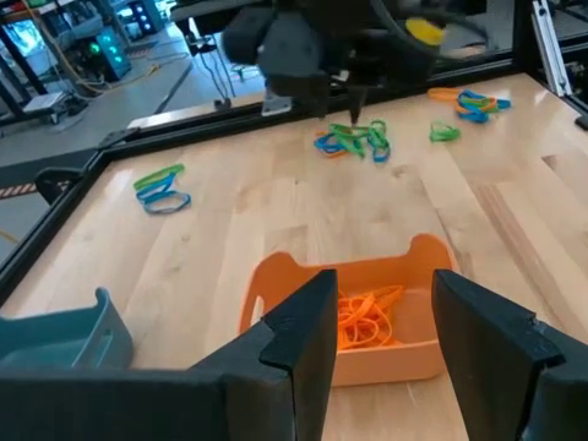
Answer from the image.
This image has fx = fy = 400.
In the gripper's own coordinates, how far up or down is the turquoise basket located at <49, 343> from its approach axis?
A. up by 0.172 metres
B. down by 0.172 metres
B
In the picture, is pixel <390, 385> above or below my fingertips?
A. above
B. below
B
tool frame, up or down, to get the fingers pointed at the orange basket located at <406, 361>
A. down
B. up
A
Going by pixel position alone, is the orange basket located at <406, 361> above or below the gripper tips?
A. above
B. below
B
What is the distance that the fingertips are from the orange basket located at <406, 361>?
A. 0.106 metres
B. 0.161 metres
B
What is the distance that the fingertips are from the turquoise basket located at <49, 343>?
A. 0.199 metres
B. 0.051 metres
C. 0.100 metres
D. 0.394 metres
D
